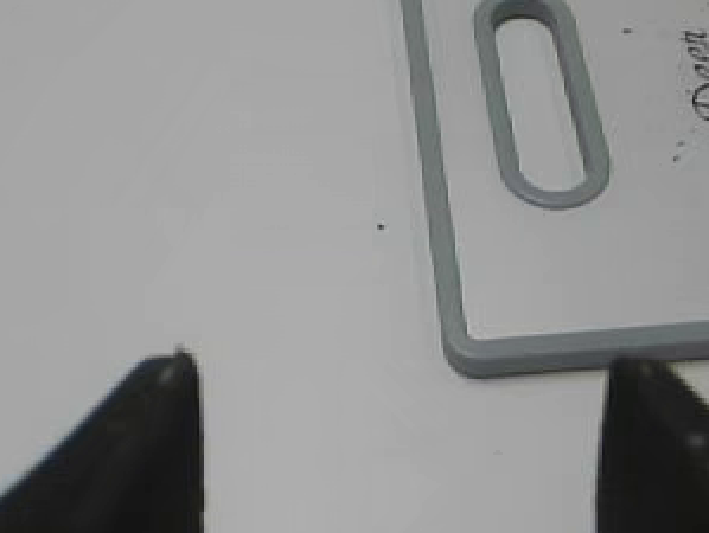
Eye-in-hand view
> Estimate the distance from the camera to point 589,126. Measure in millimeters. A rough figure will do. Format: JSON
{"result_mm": 421}
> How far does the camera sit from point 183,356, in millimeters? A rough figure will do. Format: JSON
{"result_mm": 392}
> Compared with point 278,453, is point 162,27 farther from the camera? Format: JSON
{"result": true}
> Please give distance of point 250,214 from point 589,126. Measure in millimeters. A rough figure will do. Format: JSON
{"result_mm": 128}
